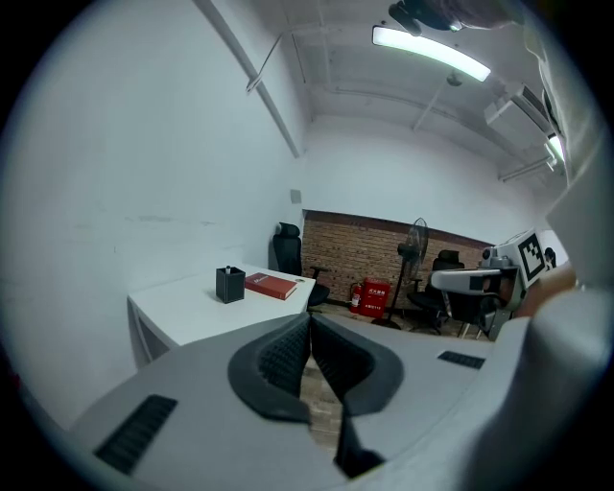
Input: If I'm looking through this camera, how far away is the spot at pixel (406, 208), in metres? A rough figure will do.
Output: approx. 1.8m
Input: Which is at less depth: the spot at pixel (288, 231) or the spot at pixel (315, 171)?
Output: the spot at pixel (288, 231)
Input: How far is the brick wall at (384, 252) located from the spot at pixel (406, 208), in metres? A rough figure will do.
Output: approx. 0.7m
